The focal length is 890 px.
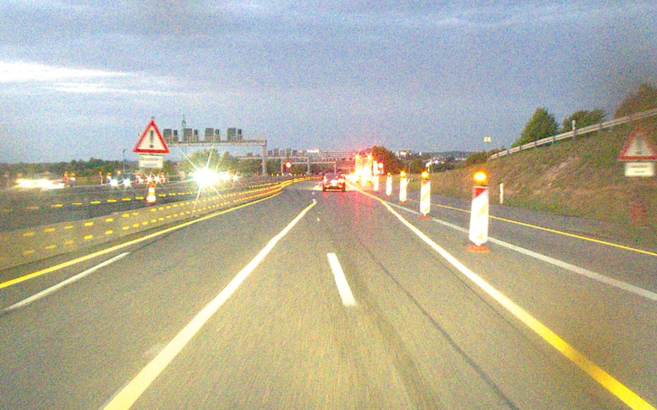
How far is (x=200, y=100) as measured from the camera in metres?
27.5

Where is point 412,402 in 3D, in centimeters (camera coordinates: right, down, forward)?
(56, 125, 595)

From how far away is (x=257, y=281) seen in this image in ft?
40.7

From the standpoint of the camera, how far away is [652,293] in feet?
37.3

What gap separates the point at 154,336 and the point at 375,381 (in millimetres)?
2620

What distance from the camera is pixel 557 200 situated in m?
42.2

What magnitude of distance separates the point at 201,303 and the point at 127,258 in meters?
5.68

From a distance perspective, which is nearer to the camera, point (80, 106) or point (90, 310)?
point (90, 310)

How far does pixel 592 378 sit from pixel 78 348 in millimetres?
4223

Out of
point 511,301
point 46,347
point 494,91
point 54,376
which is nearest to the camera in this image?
point 54,376

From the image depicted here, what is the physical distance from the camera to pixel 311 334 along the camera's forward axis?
839 cm

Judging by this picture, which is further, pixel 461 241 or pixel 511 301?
pixel 461 241

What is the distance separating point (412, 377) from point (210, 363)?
1.65 meters

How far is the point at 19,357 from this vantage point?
7.39m

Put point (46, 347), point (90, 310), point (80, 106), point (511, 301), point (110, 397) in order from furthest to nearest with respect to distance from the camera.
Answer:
1. point (80, 106)
2. point (511, 301)
3. point (90, 310)
4. point (46, 347)
5. point (110, 397)

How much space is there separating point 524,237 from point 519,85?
4.78 m

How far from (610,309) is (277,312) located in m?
3.73

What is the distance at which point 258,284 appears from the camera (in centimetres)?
1202

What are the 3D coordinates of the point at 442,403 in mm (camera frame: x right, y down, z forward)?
(754, 1250, 5921)

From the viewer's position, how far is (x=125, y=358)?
7.27 m

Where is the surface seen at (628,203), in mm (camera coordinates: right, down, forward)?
(11588, -50, 34098)

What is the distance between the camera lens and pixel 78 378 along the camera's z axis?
662 cm

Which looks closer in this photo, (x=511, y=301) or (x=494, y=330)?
(x=494, y=330)
